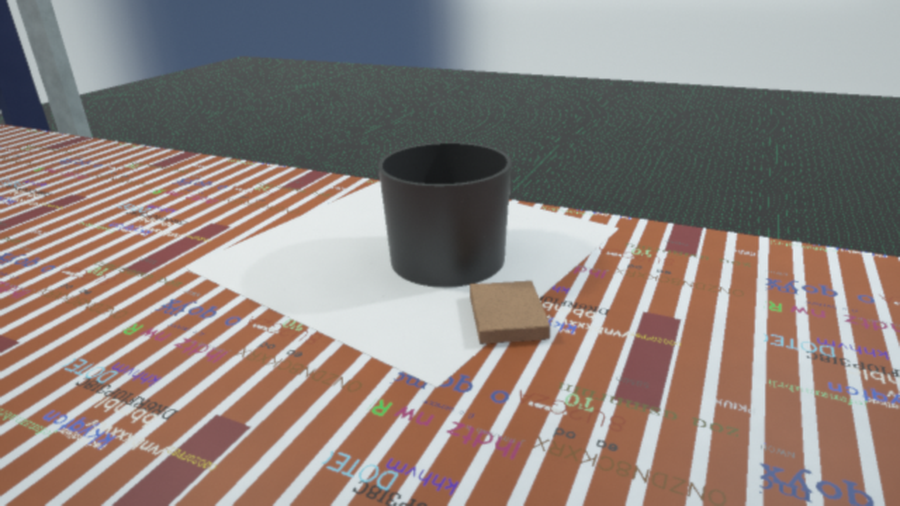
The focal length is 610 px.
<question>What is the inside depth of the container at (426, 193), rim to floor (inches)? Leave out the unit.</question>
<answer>3</answer>
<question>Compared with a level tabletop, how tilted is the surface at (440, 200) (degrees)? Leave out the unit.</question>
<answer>88</answer>
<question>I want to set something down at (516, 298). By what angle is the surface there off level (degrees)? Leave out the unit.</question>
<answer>0</answer>
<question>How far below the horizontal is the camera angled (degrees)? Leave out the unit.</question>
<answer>27</answer>
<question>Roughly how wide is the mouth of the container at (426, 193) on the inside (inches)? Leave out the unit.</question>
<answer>4</answer>
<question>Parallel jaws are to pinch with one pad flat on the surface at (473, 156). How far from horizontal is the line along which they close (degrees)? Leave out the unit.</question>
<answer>2</answer>
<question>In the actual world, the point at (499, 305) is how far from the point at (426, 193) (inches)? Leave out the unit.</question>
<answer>4</answer>
